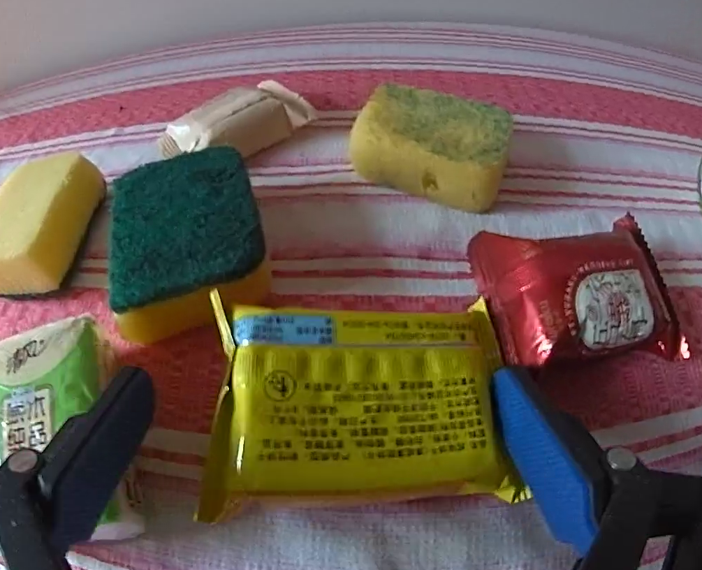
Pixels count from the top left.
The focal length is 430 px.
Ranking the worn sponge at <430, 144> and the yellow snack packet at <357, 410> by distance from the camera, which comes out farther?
the worn sponge

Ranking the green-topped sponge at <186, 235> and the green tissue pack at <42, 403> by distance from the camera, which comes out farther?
the green-topped sponge

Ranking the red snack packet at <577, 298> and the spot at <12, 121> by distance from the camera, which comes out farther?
the spot at <12, 121>

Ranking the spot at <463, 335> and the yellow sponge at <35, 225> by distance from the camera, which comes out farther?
the yellow sponge at <35, 225>

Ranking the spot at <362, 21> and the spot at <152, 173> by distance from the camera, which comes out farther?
the spot at <362, 21>

